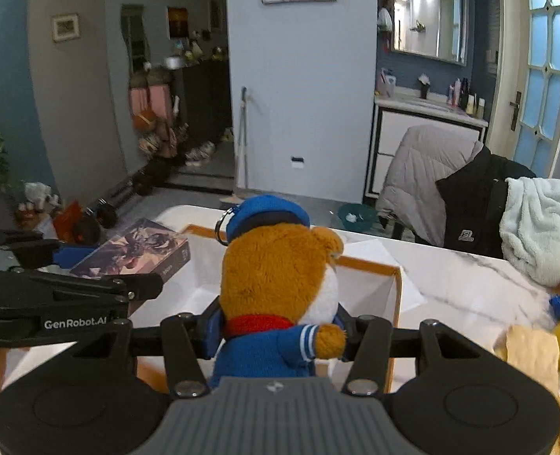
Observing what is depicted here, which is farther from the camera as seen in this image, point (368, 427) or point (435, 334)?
point (435, 334)

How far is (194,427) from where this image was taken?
0.145ft

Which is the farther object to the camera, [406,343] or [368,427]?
[406,343]

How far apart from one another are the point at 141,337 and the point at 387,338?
81mm

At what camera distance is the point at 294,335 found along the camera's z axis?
0.10 meters

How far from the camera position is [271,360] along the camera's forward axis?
96mm

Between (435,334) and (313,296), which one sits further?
(313,296)

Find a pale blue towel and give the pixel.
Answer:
(545, 219)

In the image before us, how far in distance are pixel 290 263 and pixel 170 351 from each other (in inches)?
2.38

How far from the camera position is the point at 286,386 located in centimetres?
5.9

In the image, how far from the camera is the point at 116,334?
8.0cm

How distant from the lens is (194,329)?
10.3 cm

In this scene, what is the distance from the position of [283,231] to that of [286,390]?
0.262ft

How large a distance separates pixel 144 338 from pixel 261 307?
0.152 ft

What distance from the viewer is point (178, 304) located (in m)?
0.40

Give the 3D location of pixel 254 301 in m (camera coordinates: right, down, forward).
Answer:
(-0.010, 0.029, 0.113)

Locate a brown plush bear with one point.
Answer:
(277, 270)

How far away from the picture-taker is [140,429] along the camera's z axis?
0.04m

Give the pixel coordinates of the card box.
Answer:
(137,252)

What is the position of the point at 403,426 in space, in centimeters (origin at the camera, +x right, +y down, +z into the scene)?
(2.4, 3.8, 4.4)
